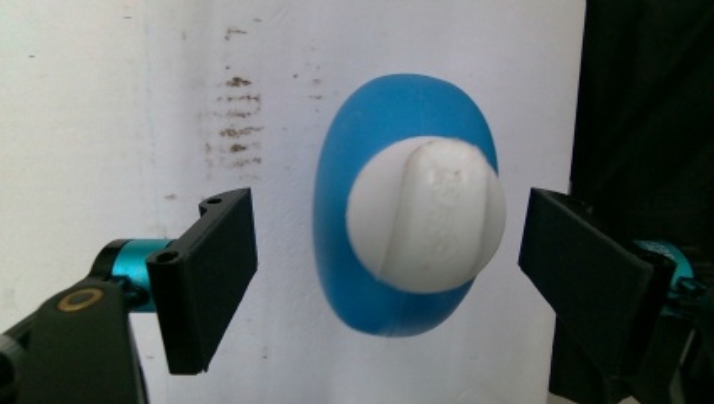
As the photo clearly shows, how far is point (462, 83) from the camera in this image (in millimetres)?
256

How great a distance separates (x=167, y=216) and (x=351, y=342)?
0.166 meters

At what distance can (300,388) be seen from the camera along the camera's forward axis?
284mm

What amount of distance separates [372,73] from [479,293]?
180 millimetres

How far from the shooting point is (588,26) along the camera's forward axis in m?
0.308

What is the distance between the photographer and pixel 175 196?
10.38 inches

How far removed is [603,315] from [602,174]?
289 millimetres

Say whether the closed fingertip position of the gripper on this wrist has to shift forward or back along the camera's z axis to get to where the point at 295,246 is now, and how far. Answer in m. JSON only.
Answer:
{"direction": "forward", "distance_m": 0.156}

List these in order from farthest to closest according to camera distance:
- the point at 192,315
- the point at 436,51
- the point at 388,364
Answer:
the point at 388,364, the point at 436,51, the point at 192,315

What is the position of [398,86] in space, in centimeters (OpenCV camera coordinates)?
(1.1, -3.1, 9.9)

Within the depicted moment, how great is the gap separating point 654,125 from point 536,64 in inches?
4.51

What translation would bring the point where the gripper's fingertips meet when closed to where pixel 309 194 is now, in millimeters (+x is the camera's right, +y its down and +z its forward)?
(-44, -13, 151)

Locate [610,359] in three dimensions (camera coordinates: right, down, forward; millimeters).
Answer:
(51, 32, 73)

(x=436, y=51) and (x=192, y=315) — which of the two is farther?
(x=436, y=51)

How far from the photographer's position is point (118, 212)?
0.265m

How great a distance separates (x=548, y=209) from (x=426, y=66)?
0.186 meters

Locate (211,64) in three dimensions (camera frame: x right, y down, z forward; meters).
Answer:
(-0.101, -0.095, 0.252)

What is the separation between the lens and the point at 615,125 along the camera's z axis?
11.99 inches

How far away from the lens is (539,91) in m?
0.258

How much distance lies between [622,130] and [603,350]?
0.968ft

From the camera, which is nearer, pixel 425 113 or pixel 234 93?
pixel 425 113

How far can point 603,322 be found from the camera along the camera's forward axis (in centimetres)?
7.5

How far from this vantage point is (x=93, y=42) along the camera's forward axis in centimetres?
24.9

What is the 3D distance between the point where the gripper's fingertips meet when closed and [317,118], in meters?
0.163

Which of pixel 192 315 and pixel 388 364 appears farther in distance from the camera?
pixel 388 364

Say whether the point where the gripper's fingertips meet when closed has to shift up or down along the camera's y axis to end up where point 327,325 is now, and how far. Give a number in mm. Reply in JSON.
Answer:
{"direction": "down", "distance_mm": 87}

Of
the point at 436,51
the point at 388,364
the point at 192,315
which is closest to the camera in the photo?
the point at 192,315
